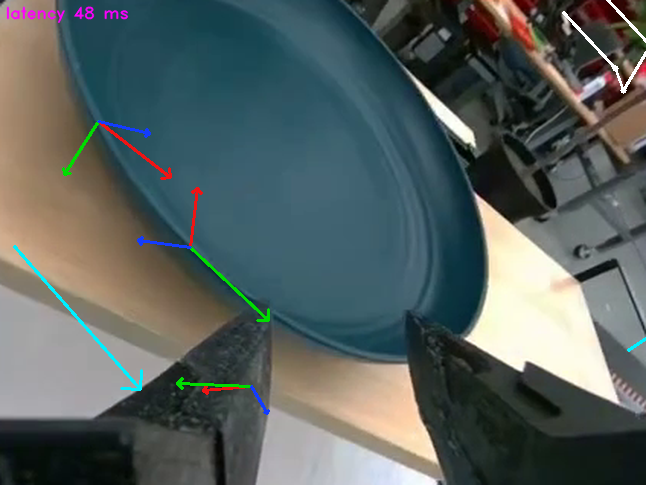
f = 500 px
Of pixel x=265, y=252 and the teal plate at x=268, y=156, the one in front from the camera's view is pixel x=265, y=252.
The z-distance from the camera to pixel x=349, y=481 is 33.2 centimeters.
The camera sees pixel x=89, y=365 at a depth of 24.8 centimeters.
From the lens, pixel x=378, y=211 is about 22.2 centimeters away.
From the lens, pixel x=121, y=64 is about 15.7 centimeters away.
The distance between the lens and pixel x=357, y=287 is 19.0 centimeters.
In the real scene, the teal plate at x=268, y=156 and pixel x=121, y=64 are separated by 6.5 centimeters, point to point.
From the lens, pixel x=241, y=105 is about 19.8 centimeters away.
